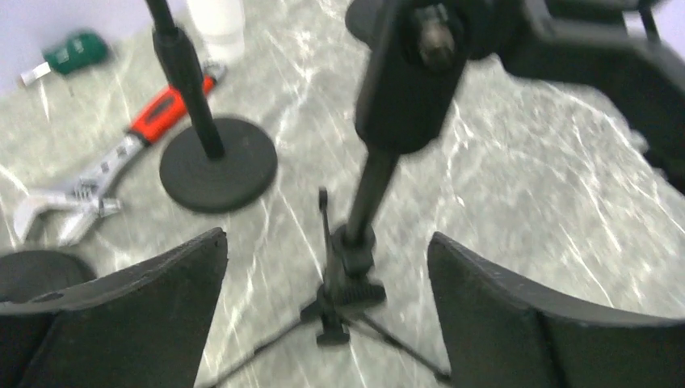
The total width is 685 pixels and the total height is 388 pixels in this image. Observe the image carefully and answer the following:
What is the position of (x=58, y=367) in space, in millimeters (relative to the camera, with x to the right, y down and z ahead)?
(-50, 30, 61)

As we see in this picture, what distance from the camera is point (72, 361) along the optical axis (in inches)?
2.48

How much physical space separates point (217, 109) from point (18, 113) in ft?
0.661

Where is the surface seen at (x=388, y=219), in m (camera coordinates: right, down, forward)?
(0.045, 0.022, 0.329)

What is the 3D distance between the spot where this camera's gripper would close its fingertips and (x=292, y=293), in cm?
15.8

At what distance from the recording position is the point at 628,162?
0.384 m

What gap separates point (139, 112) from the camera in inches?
14.51

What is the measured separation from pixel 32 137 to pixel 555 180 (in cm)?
53.6

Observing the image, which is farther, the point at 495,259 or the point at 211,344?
the point at 495,259

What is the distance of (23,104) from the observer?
363mm

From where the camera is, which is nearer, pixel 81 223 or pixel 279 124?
pixel 81 223

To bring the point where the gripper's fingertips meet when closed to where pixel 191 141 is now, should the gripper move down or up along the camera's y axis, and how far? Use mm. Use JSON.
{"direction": "up", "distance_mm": 70}

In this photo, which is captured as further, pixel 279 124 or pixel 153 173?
pixel 279 124

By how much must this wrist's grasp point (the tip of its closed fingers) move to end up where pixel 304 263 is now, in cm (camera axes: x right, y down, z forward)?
(-2.6, 4.1, 15.3)

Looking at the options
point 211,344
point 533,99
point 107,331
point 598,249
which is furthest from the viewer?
point 533,99

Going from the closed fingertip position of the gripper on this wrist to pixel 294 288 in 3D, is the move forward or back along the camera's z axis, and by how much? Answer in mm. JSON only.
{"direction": "forward", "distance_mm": 142}

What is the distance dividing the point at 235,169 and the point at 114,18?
0.850 ft

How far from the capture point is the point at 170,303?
99 millimetres

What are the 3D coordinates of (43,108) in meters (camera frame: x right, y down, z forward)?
(-0.314, -0.092, 0.363)

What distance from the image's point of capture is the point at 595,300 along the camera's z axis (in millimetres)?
305

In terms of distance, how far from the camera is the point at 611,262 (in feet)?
1.062

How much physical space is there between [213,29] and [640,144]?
0.463m

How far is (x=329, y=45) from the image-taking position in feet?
1.447

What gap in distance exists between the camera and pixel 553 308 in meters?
0.070

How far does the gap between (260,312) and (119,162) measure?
19.6cm

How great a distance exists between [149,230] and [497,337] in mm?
305

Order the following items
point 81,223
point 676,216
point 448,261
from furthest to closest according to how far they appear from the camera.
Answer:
point 676,216 → point 81,223 → point 448,261
